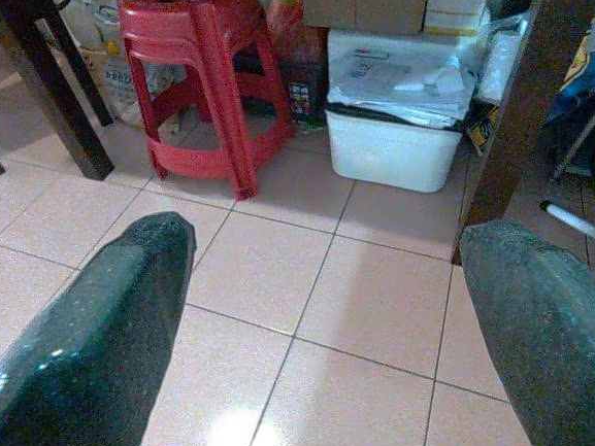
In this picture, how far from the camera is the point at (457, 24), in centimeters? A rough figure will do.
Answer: It's about 98 centimeters away.
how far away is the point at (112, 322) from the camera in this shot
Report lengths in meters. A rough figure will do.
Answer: I'd estimate 0.06 meters.
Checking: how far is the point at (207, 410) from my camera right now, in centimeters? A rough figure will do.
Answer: It's 74 centimeters away.
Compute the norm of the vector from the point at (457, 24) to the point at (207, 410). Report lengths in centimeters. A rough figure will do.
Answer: About 99 centimeters apart.
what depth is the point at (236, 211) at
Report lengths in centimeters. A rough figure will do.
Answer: That's 105 centimeters.
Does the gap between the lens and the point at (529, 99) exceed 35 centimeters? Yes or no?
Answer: yes
